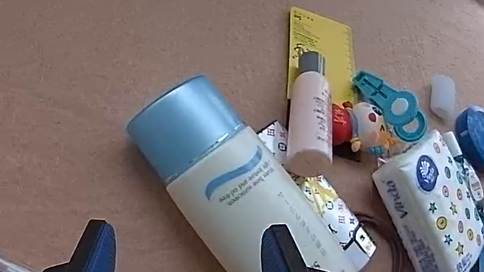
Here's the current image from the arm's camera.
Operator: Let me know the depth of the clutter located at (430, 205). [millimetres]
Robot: Along the camera's viewing axis, the clutter located at (430, 205) is 177 mm out.
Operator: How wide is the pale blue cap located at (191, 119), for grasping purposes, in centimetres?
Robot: The real-world width of the pale blue cap located at (191, 119) is close to 3.8 cm.
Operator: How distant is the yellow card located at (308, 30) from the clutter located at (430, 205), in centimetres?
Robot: In the real scene, the clutter located at (430, 205) and the yellow card located at (308, 30) are separated by 12.1 cm, point to point.
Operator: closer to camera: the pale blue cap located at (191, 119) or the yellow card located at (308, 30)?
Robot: Checking the pale blue cap located at (191, 119) against the yellow card located at (308, 30), the one with less depth is the pale blue cap.
